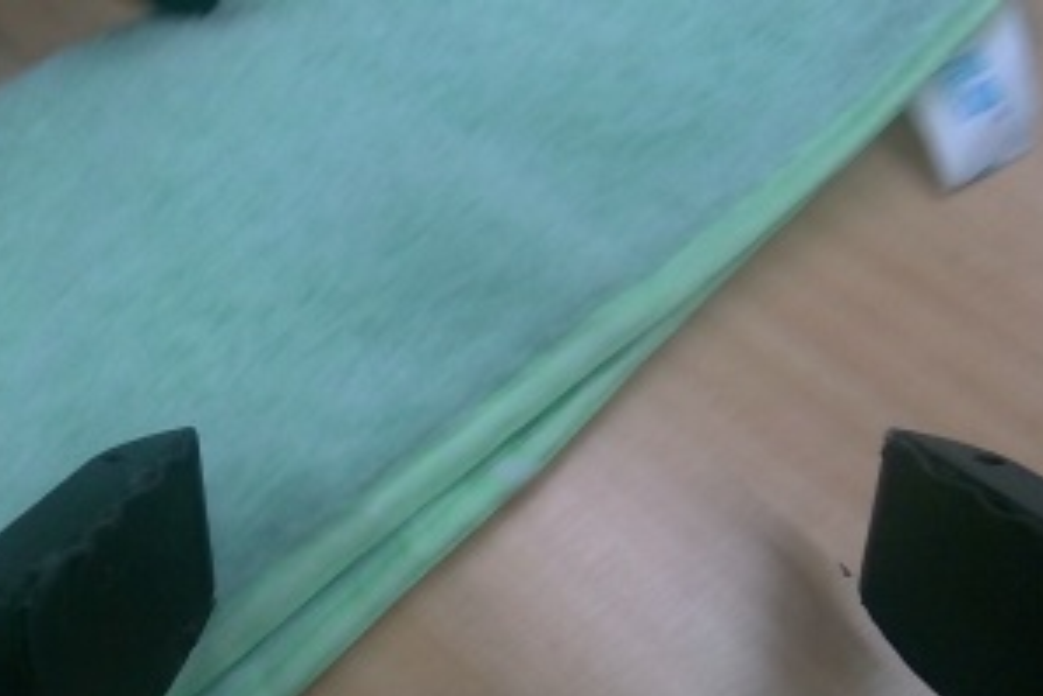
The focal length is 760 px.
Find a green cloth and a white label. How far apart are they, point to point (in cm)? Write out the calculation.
Green cloth: at (327, 229), depth: about 14.0 cm
White label: at (978, 106), depth: about 13.7 cm
Difference across the image: about 12.1 cm
Depth difference = 14.0 - 13.7 = 0.3 cm
Distance = sqrt(difference across the image^2 + depth difference^2) = sqrt(12.1^2 + 0.3^2) = 12.1 cm
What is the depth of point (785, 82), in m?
0.14
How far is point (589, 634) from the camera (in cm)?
10.8
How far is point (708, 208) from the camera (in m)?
0.13
